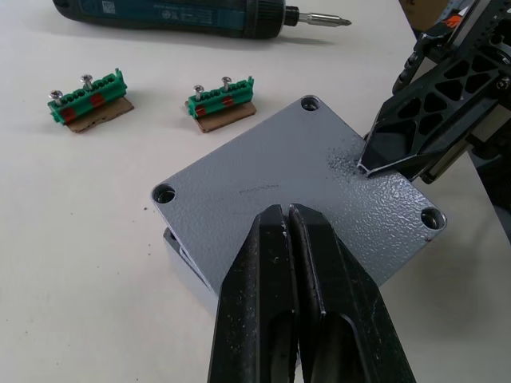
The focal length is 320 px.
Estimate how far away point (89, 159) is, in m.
0.186
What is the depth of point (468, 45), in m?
0.131
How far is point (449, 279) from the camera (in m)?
0.182
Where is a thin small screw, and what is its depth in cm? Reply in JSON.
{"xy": [226, 80], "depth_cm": 20.3}
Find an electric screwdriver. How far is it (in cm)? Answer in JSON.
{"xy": [249, 19], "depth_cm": 24.5}
